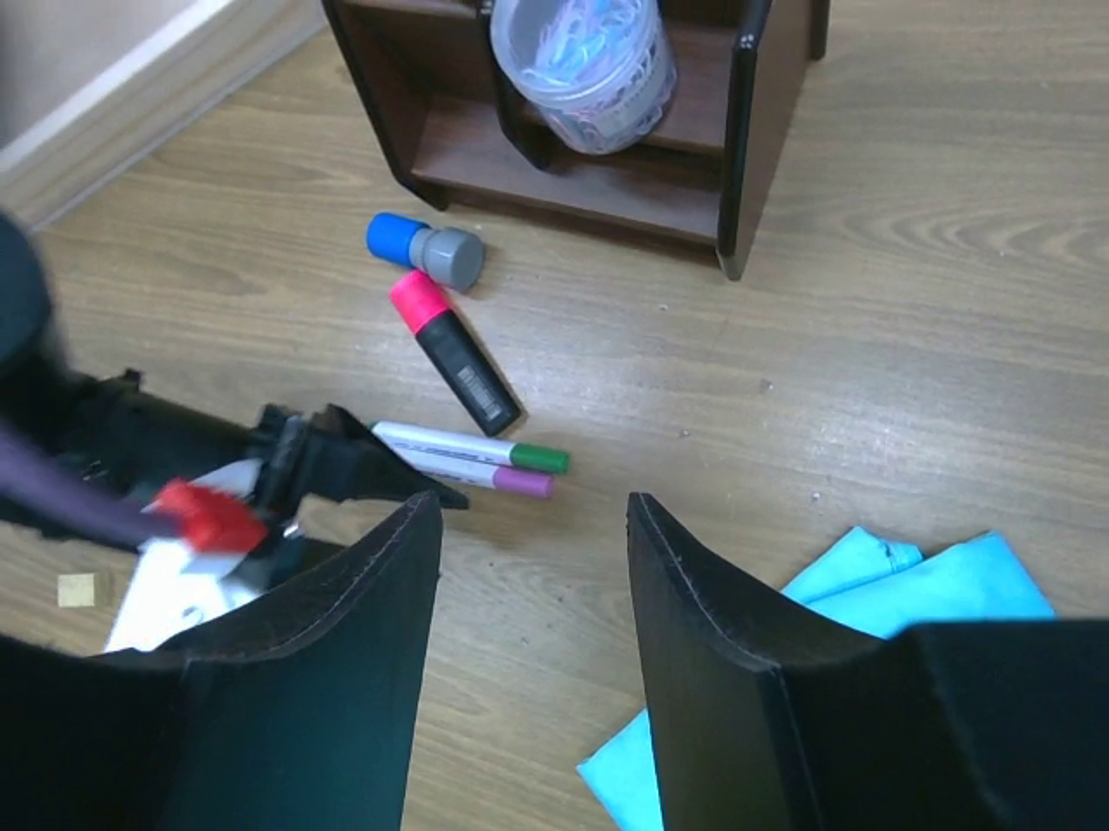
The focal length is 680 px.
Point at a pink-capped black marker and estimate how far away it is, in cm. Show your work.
Pixel: (425, 310)
Edge pixels: (404, 279), (506, 427)
Size in the image = √((506 - 404)² + (427 - 279)²) = 180 px
True size ≈ 10.6 cm
Distance = focal length × true size / size in the image = 680 × 10.6 / 180 = 40.0 cm
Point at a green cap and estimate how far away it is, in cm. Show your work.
Pixel: (529, 457)
Edge pixels: (510, 453), (569, 464)
Size in the image = √((569 - 510)² + (464 - 453)²) = 60 px
True size ≈ 3.3 cm
Distance = focal length × true size / size in the image = 680 × 3.3 / 60 = 37.4 cm
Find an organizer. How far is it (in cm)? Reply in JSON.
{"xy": [460, 137], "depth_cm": 35.4}
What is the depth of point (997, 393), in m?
0.309
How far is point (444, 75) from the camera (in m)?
0.331
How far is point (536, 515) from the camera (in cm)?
37.1
